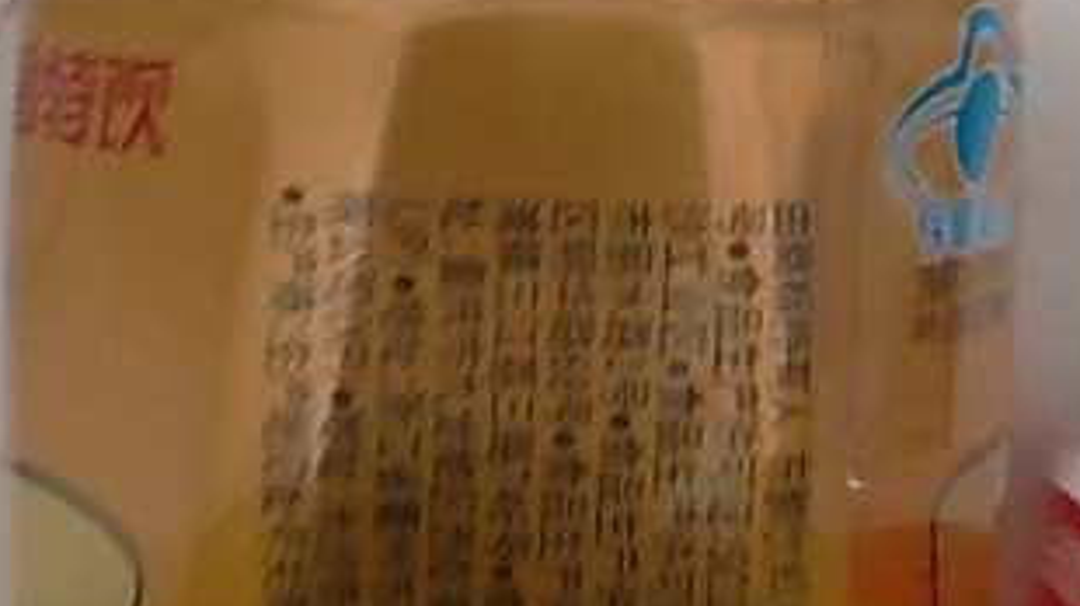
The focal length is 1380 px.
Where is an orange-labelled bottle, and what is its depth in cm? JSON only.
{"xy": [506, 464], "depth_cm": 6.6}
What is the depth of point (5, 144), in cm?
12.8
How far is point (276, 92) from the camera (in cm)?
6.7
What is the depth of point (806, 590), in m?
0.07
